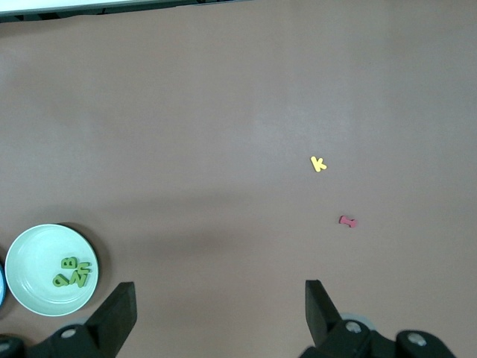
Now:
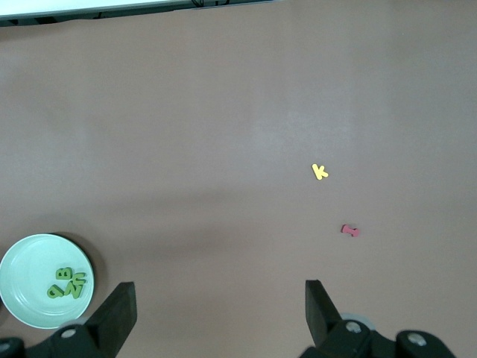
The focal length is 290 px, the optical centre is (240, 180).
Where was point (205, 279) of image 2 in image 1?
[206, 268]
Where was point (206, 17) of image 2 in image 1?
[207, 13]
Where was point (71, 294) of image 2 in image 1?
[76, 283]
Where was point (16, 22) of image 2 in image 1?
[22, 17]
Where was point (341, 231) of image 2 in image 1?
[339, 222]
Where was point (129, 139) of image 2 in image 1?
[132, 132]
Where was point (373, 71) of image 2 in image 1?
[370, 66]
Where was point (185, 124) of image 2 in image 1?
[187, 118]
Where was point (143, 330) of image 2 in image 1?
[146, 318]
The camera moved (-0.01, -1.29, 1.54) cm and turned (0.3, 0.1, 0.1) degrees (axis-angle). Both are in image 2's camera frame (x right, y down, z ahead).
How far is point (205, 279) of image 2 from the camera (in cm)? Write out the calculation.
Same point in image 1: (206, 268)
Lens distortion: small
Without the rotation = (206, 268) rotated by (-0.3, -0.1, -0.1) degrees = (206, 270)
Shift in y = 270 - 279 = -9 px, too small to triangulate
Depth ≈ 60.4 cm
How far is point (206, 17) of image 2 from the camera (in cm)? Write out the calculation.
Same point in image 1: (207, 13)
Lens distortion: small
Without the rotation = (207, 13) rotated by (-0.3, -0.1, -0.1) degrees = (206, 15)
Shift in y = 15 - 17 = -2 px, too small to triangulate
Depth ≈ 57.2 cm
